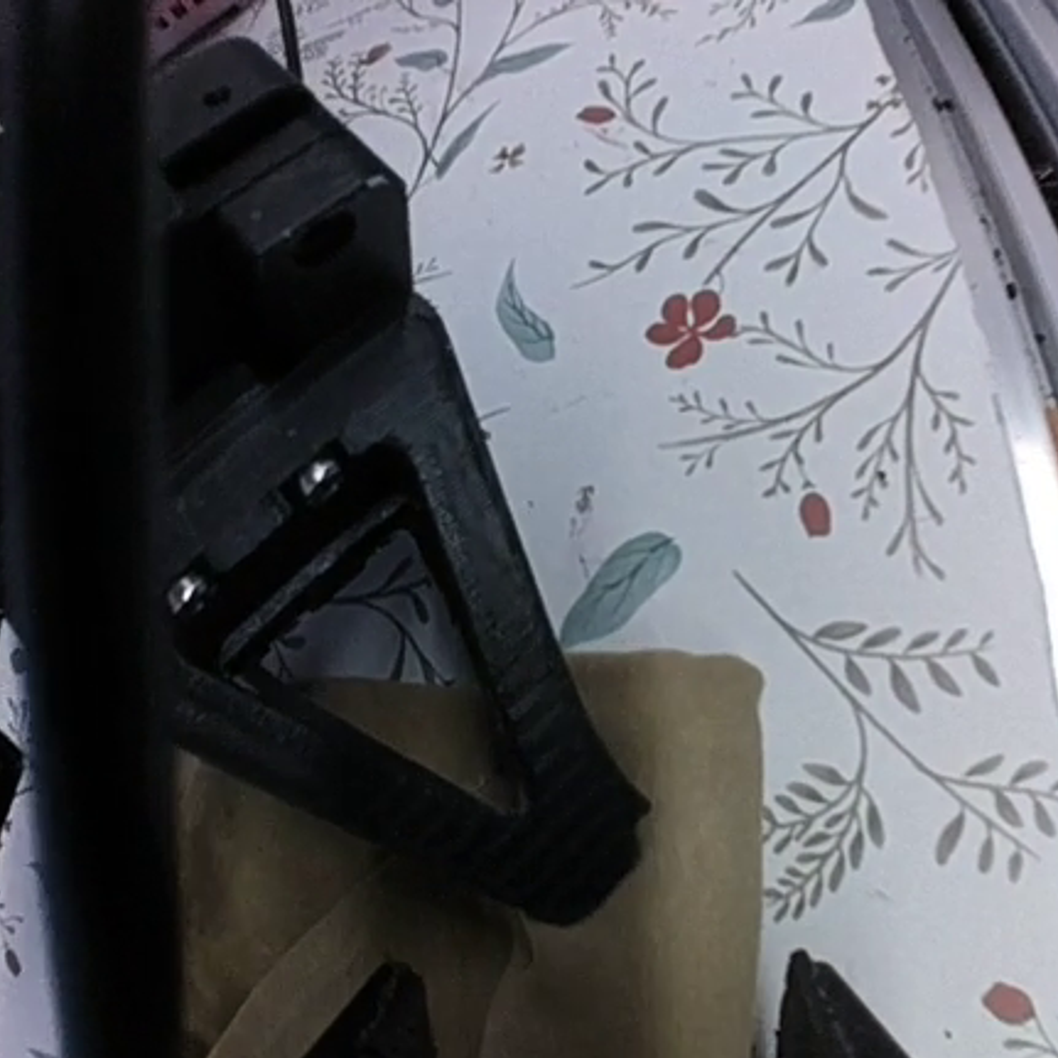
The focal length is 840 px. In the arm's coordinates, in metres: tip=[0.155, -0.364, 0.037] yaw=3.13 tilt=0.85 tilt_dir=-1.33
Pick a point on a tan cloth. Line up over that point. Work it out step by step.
Tan cloth: at (595, 1042)
Where the gripper would land: (653, 979)
Gap right in the picture ~ -0.009 m
Gap up in the picture ~ -0.011 m
Picture right, in the arm's axes = (cos(yaw), sin(yaw)) = (cos(3.13), sin(3.13)) = (-1.000, 0.012)
Picture up, in the arm's axes = (-sin(yaw), cos(yaw)) = (-0.012, -1.000)
Move = gap right * picture right + gap up * picture up = -0.009 * (-1.000, 0.012) + (-0.011) * (-0.012, -1.000) = (0.009, 0.011) m
Target = tip + move = (0.155, -0.364) + (0.009, 0.011) = (0.164, -0.353) m
Distance to move = sqrt(0.009**2 + 0.011**2) = 0.014 m
Already lined up (within 0.02 m)? 0.014 < 0.02, so yes
